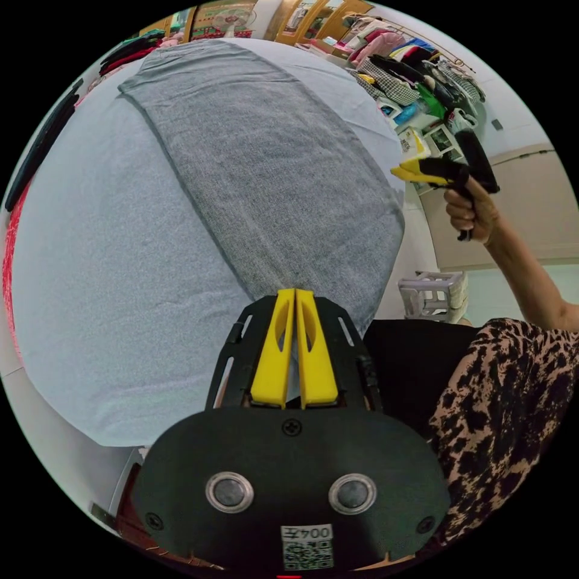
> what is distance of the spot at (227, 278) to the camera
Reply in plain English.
The z-distance from the camera to the spot at (227, 278) is 17.0 centimeters.
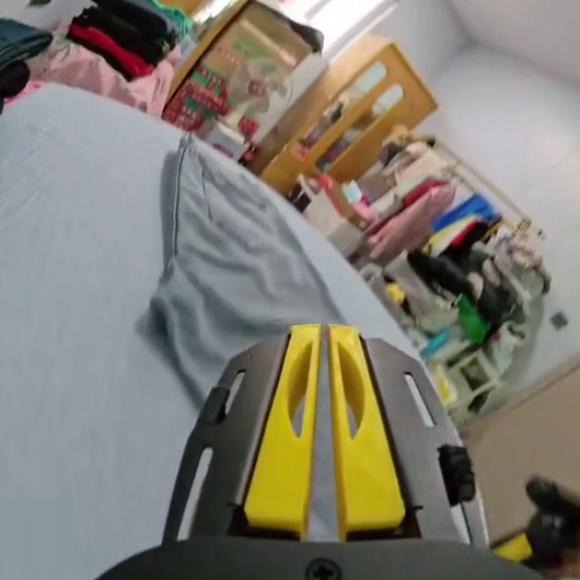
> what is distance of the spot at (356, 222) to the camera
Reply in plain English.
The z-distance from the camera to the spot at (356, 222) is 235.8 centimeters.
